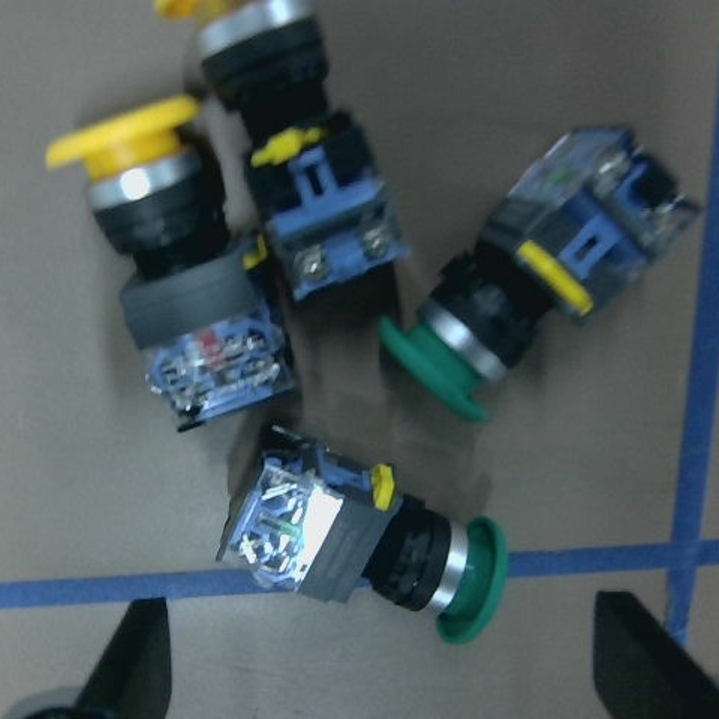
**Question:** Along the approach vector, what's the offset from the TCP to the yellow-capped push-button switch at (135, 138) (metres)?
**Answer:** 0.017 metres.

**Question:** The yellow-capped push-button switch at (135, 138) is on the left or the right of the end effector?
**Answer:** Left.

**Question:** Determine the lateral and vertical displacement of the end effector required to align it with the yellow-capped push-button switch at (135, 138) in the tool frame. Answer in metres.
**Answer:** Left by 0.057 metres; up by 0.110 metres.

